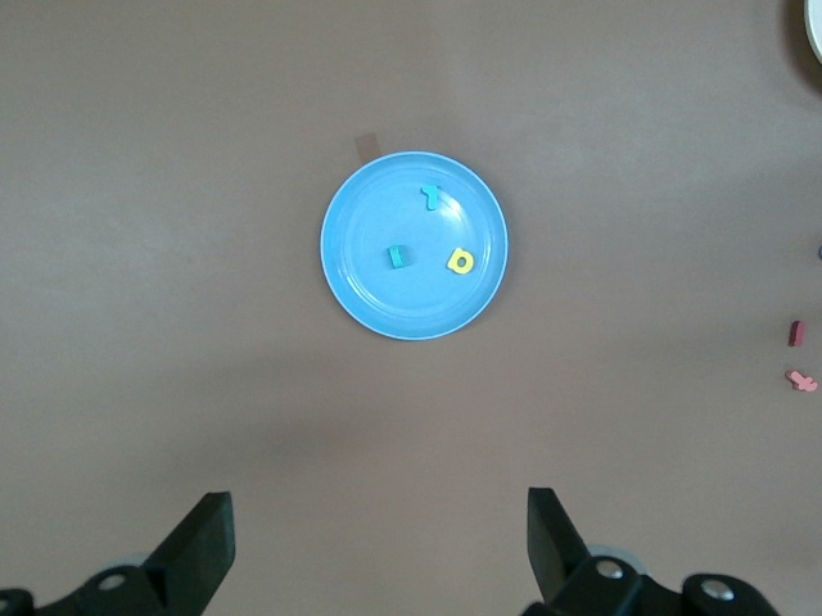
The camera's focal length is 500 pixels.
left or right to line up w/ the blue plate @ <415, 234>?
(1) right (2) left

1

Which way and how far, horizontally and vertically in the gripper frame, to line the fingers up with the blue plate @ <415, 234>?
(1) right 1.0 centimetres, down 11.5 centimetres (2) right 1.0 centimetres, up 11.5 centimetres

2

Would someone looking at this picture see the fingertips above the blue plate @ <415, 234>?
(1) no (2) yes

1

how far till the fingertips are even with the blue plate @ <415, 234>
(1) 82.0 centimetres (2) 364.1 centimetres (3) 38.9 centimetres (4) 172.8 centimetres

3

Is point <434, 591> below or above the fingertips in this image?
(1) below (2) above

1

